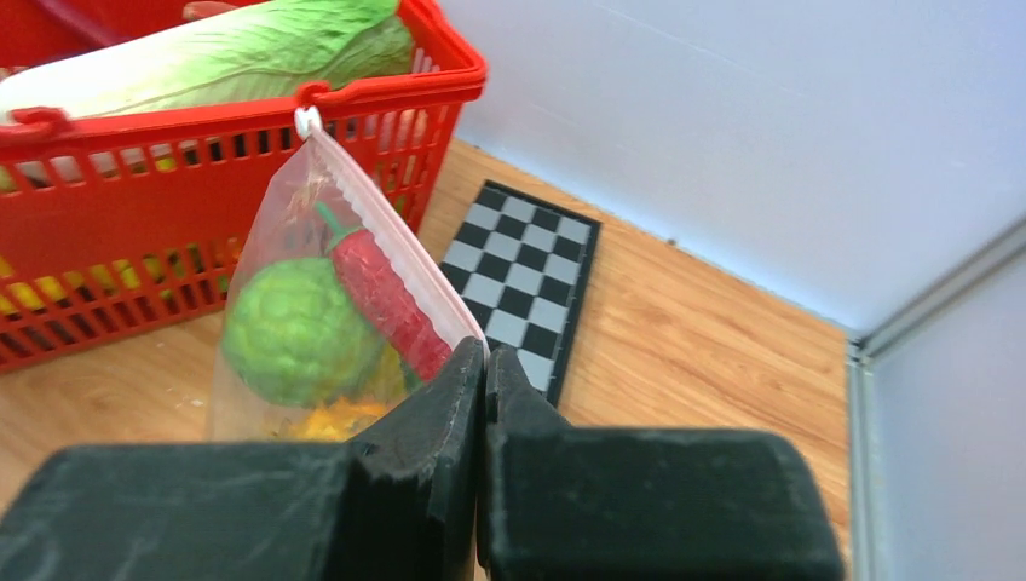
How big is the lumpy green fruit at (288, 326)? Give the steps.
Physical size ≈ 6.4 cm
Opposite edges: (255, 276), (336, 397)
Size in pixels = √((336 - 255)² + (397 - 276)²) = 146 px
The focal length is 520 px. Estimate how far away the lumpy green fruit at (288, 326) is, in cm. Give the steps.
Depth = focal length × physical size / size in pixels = 520 × 6.4 / 146 = 22.8 cm
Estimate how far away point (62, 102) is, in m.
0.318
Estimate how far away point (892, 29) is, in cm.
50.0
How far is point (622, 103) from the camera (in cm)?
65.4
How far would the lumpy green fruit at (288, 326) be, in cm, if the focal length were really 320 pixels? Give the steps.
Depth = focal length × physical size / size in pixels = 320 × 6.4 / 146 = 14.0 cm
